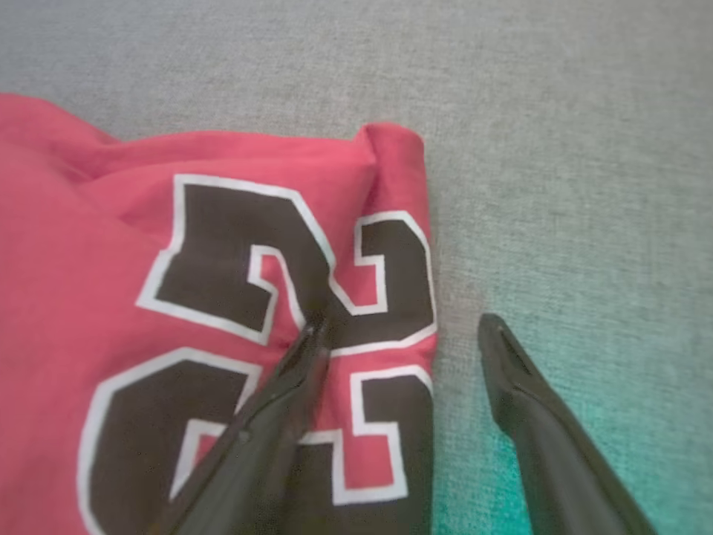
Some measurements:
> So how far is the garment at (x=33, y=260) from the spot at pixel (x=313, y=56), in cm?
It's about 12.6 centimetres.
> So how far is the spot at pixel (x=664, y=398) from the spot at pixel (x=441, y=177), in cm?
It's about 9.2 centimetres.
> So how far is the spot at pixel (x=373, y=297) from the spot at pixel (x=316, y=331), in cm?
It's about 1.8 centimetres.
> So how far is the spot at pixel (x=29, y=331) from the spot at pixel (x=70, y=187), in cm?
It's about 3.9 centimetres.
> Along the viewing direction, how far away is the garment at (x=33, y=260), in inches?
It's 3.4 inches away.
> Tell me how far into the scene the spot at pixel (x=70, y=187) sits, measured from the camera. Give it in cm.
10.2 centimetres, roughly.
